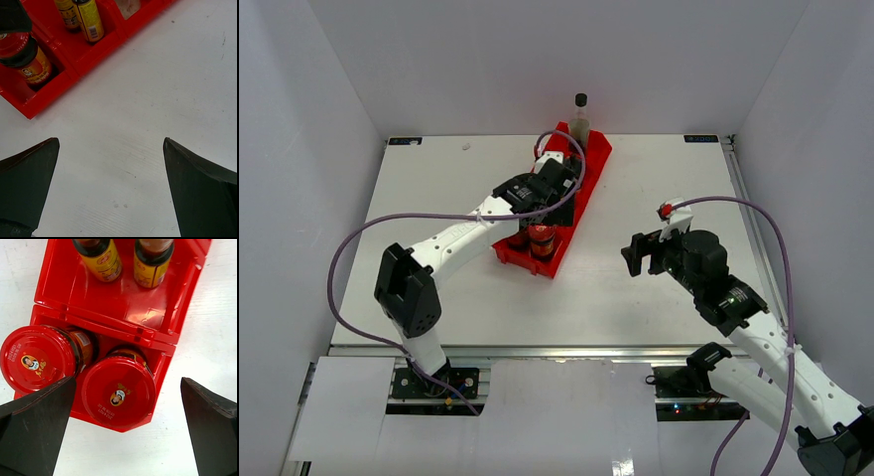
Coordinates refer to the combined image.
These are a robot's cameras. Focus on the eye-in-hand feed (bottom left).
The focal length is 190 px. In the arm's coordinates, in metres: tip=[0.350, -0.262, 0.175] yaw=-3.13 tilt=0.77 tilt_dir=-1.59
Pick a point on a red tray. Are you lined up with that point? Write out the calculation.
Red tray: at (123, 328)
Going straight down, the gripper lands at: (127, 376)
Gap right in the picture ≈ -0.006 m
Gap up in the picture ≈ 0.043 m
Picture right, in the arm's axes = (cos(yaw), sin(yaw)) = (cos(-3.13), sin(-3.13)) = (-1.000, -0.012)
Picture up, in the arm's axes = (-sin(yaw), cos(yaw)) = (0.012, -1.000)
Move = gap right × picture right + gap up × picture up = -0.006 × (-1.000, -0.012) + 0.043 × (0.012, -1.000) = (0.007, -0.043) m
Target = tip + move = (0.350, -0.262) + (0.007, -0.043) = (0.357, -0.305) m
Length of the move = √(0.007² + (-0.043)²) = 0.044 m
Lined up (within 0.02 m)? 0.044 ≥ 0.02, so no
